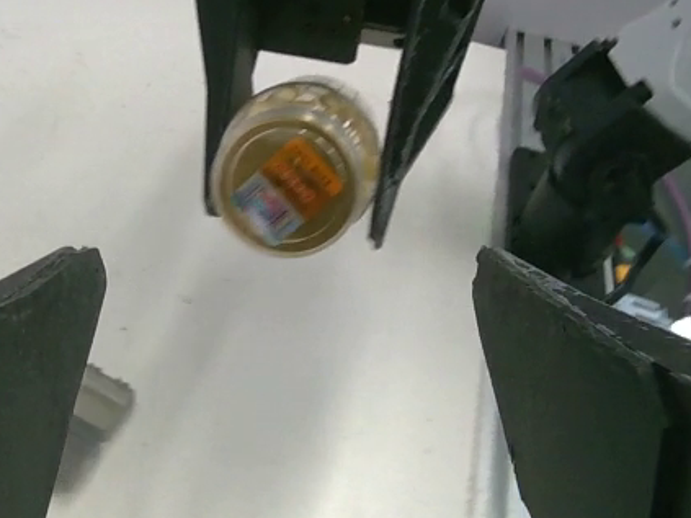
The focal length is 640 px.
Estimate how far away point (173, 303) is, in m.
0.399
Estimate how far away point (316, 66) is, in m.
0.597
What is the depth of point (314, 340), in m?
0.392
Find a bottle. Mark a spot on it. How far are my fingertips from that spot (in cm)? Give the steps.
Where the fingertips would meet: pixel (283, 263), depth ~ 14.9 cm
Bottle: pixel (294, 170), depth ~ 16.4 cm
Forward = object depth - fingertip depth = 16.4 - 14.9 = 1.5 cm
Right of the fingertips ~ 0.3 cm
Down from the fingertips ~ -2.2 cm
Straight-line distance = sqrt(forward**2 + right**2 + down**2) = sqrt(1.5**2 + 0.3**2 + (-2.2)**2) = 2.7 cm
